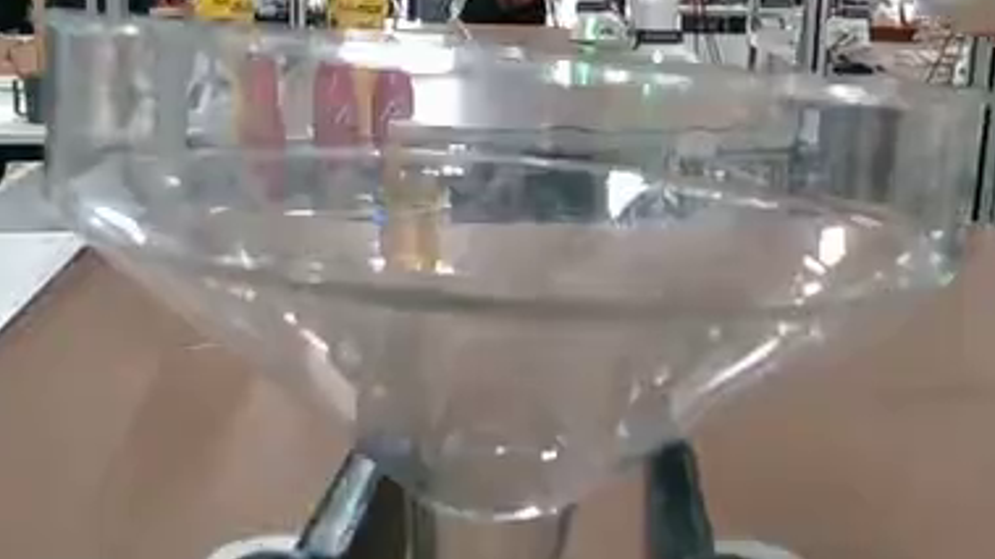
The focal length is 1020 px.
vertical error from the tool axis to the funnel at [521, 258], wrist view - Up by 49 millimetres.
